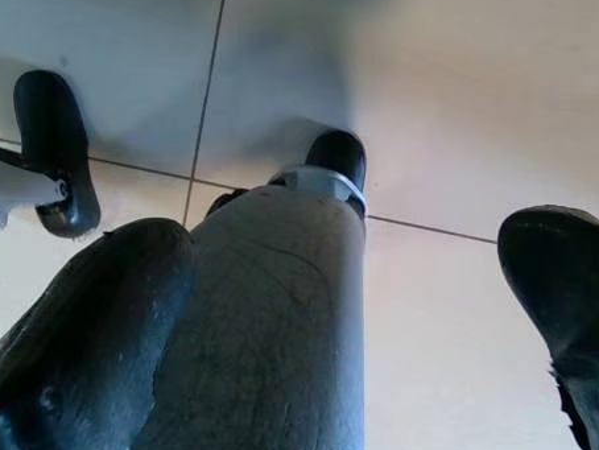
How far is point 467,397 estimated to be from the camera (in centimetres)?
67.7

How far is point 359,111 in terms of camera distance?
0.592m

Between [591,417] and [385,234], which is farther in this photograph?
[385,234]

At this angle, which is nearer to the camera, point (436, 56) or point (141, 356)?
point (141, 356)

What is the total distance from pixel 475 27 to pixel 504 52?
43mm

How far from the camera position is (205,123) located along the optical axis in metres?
0.612

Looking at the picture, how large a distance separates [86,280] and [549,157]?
0.618 meters

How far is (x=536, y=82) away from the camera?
57.5 cm

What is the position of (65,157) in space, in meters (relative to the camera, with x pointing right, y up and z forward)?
(-0.267, 0.077, 0.600)

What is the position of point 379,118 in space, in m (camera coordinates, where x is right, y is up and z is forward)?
(0.090, 0.121, 0.593)

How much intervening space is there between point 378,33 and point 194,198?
287 millimetres

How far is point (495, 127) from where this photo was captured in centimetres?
58.9

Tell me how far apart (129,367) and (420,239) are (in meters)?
0.584

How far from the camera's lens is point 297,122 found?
603mm

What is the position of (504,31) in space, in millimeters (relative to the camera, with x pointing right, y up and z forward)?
(226, 213, 564)

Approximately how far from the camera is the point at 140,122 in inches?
24.27

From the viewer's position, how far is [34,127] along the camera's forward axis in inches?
23.20

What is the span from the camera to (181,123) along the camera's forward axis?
2.011ft

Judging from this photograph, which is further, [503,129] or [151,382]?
[503,129]

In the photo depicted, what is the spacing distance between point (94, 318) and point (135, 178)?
0.596 metres
